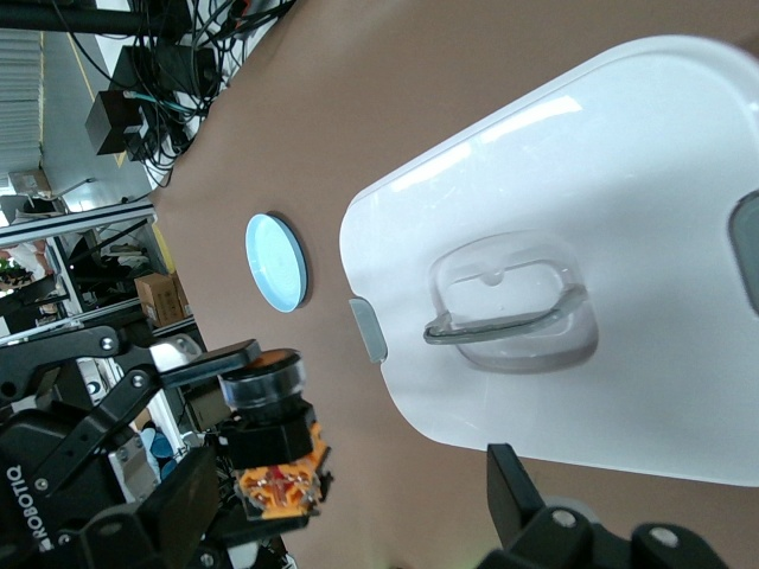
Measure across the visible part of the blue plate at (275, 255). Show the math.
Actual size ≈ 18.4 cm
Opposite edges: (261, 214), (293, 310)
Size in pixels = √((293 - 261)² + (310 - 214)²) = 101 px
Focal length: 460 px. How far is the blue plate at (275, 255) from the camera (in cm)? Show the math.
Depth = focal length × actual size / size in pixels = 460 × 18.4 / 101 = 83.8 cm
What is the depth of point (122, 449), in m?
0.24
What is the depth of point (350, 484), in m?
0.93
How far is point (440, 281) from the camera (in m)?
0.36
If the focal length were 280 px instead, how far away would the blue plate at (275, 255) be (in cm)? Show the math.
Depth = focal length × actual size / size in pixels = 280 × 18.4 / 101 = 51.0 cm
